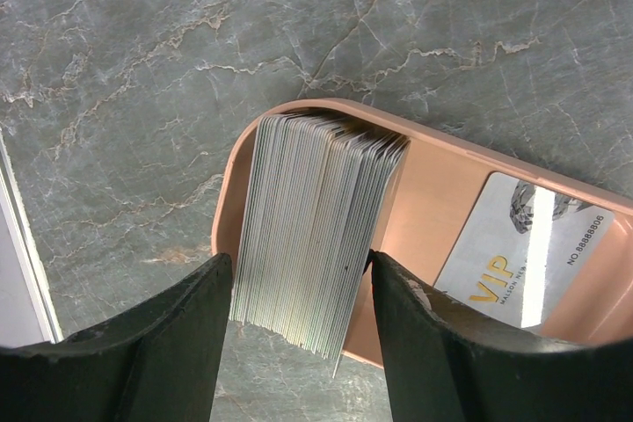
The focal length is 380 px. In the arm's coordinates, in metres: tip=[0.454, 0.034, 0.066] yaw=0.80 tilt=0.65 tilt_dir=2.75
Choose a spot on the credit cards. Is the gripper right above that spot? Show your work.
Credit cards: pixel (313, 220)
Spot straight below the gripper: (300, 259)
Error right in the picture ≈ 0.008 m
Error up in the picture ≈ 0.020 m
Picture right, in the arm's axes = (cos(yaw), sin(yaw)) = (cos(0.80), sin(0.80)) = (0.697, 0.717)
Picture up, in the arm's axes = (-sin(yaw), cos(yaw)) = (-0.717, 0.697)
Move = error right * picture right + error up * picture up = 0.008 * (0.697, 0.717) + 0.020 * (-0.717, 0.697) = (-0.009, 0.020) m
New position = tip + move = (0.454, 0.034) + (-0.009, 0.020) = (0.445, 0.054) m
Length of the move = sqrt((-0.009)^2 + 0.020^2) = 0.022 m
Lined up (within 0.02 m)? 0.022 >= 0.02, so no
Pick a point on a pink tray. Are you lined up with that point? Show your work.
Pink tray: pixel (427, 167)
Spot straight below the gripper: (300, 259)
Error right in the picture ≈ 0.047 m
Error up in the picture ≈ 0.030 m
Picture right, in the arm's axes = (cos(yaw), sin(yaw)) = (cos(0.80), sin(0.80)) = (0.697, 0.717)
Picture up, in the arm's axes = (-sin(yaw), cos(yaw)) = (-0.717, 0.697)
Move = error right * picture right + error up * picture up = 0.047 * (0.697, 0.717) + 0.030 * (-0.717, 0.697) = (0.011, 0.055) m
New position = tip + move = (0.454, 0.034) + (0.011, 0.055) = (0.465, 0.089) m
Length of the move = sqrt(0.011^2 + 0.055^2) = 0.056 m
Lined up (within 0.02 m)? 0.056 >= 0.02, so no
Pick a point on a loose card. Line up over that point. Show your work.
Loose card: pixel (524, 255)
Spot straight below the gripper: (300, 259)
Error right in the picture ≈ 0.093 m
Error up in the picture ≈ -0.008 m
Picture right, in the arm's axes = (cos(yaw), sin(yaw)) = (cos(0.80), sin(0.80)) = (0.697, 0.717)
Picture up, in the arm's axes = (-sin(yaw), cos(yaw)) = (-0.717, 0.697)
Move = error right * picture right + error up * picture up = 0.093 * (0.697, 0.717) + (-0.008) * (-0.717, 0.697) = (0.071, 0.061) m
New position = tip + move = (0.454, 0.034) + (0.071, 0.061) = (0.525, 0.095) m
Length of the move = sqrt(0.071^2 + 0.061^2) = 0.094 m
Lined up already (within 0.02 m)? 0.094 >= 0.02, so no
